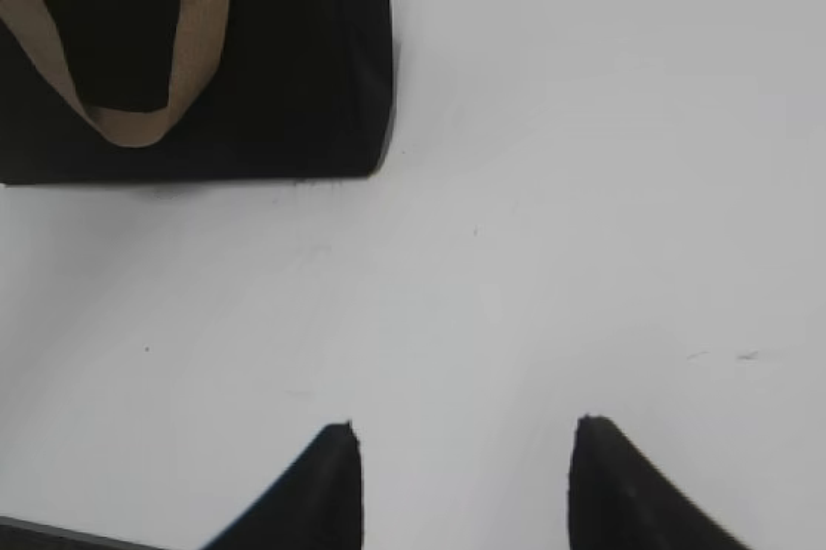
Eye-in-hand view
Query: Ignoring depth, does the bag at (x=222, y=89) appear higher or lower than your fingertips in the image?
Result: In the image, the bag at (x=222, y=89) appears higher than the fingertips.
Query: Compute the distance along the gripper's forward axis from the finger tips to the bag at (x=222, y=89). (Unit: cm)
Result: 33.4 cm ahead.
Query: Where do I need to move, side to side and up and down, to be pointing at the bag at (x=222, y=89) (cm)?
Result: Move 13.2 cm to the left and 2.5 cm up to align with the bag at (x=222, y=89).
